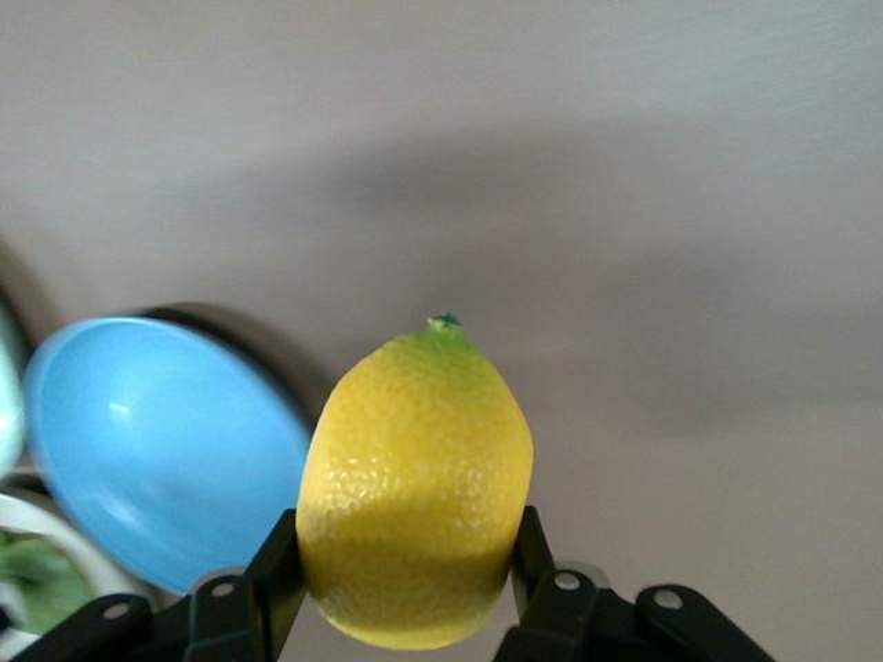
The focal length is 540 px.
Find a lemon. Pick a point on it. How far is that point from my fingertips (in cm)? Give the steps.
Where the fingertips would meet: pixel (409, 527), depth: about 16.4 cm
Lemon: pixel (415, 486), depth: about 12.0 cm
Forward = object depth - fingertip depth = 12.0 - 16.4 = -4.4 cm
Right of the fingertips: about 0.4 cm
Down from the fingertips: about -2.5 cm
Straight-line distance = sqrt(forward^2 + right^2 + down^2) = sqrt((-4.4)^2 + 0.4^2 + (-2.5)^2) = 5.1 cm
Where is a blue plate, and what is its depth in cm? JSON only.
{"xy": [170, 447], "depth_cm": 33.1}
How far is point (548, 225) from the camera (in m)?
0.236
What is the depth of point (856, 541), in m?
0.252
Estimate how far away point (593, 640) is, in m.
0.101
